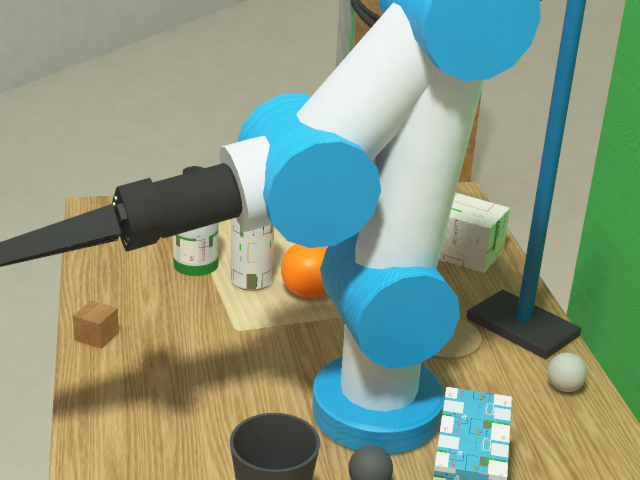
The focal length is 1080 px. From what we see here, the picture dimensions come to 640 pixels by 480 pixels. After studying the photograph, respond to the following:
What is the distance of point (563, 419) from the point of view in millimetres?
1143

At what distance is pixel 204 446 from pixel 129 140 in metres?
2.742

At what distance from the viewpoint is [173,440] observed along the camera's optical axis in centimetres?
108.4

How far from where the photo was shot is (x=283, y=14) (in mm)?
5017

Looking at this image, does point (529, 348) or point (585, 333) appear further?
point (585, 333)

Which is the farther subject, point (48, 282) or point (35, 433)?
point (48, 282)

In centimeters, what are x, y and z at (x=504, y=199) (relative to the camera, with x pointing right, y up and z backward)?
(59.1, 13.0, -344.7)

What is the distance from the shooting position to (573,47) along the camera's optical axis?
111.0 centimetres

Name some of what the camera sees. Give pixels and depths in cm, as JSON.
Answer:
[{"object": "ball", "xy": [567, 372], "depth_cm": 116.0}]

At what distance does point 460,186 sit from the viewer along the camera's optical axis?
162.1 cm

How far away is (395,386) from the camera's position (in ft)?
3.519

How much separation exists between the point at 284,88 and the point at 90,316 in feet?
10.079

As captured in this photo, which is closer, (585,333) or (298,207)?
(298,207)

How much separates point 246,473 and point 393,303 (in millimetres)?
207

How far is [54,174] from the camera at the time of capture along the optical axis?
11.335ft

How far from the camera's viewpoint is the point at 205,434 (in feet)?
3.591

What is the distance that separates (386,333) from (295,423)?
0.121 metres

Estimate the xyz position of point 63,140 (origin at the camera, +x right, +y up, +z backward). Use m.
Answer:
(-0.878, 0.341, -3.685)
